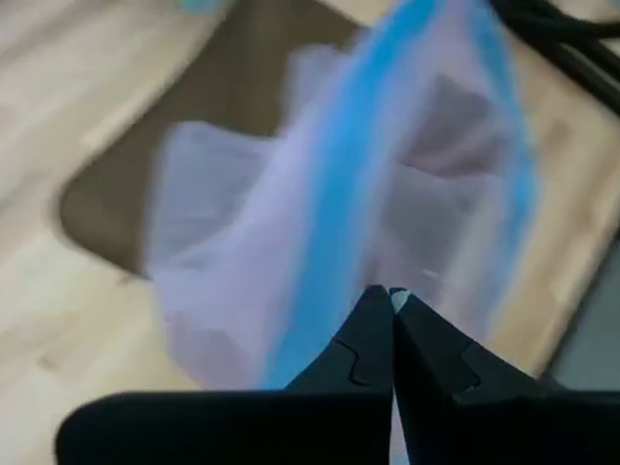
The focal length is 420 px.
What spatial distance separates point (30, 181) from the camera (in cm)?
44.4

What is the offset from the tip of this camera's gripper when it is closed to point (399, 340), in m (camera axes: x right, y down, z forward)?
(-0.004, 0.002, -0.025)

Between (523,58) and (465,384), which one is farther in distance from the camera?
(523,58)

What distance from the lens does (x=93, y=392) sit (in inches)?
15.56

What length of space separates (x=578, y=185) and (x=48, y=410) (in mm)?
634

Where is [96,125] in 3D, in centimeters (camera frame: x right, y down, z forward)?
(-22.5, -11.3, 46.9)

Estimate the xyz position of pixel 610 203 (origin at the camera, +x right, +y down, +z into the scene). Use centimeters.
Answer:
(39.9, -3.9, 51.5)

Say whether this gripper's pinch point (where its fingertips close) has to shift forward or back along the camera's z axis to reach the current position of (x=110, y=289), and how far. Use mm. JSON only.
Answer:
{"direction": "forward", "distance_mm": 314}

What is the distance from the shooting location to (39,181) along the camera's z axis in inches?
17.53

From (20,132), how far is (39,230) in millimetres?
109

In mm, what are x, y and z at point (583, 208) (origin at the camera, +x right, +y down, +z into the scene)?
(354, -31, 507)

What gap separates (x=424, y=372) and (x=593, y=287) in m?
0.527

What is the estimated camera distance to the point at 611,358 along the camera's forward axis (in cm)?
124.2

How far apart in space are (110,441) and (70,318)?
43.1 cm

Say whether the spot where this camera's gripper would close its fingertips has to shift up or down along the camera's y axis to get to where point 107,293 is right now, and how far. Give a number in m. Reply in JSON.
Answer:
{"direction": "down", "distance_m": 0.039}

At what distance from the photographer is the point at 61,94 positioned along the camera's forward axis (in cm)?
47.4

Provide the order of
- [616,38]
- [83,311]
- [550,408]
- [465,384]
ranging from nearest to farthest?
[550,408], [465,384], [83,311], [616,38]

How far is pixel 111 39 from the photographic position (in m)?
0.501

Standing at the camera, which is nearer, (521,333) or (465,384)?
(465,384)

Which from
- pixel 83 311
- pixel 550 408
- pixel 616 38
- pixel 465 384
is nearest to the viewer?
pixel 550 408

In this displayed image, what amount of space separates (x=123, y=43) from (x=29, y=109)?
12.3 centimetres

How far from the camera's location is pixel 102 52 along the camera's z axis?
19.47 inches

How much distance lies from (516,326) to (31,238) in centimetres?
51.1

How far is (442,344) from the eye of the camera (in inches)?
2.79

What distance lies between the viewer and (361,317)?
0.085 meters

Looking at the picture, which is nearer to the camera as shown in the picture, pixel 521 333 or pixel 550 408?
pixel 550 408

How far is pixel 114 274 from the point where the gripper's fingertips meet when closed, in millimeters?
382
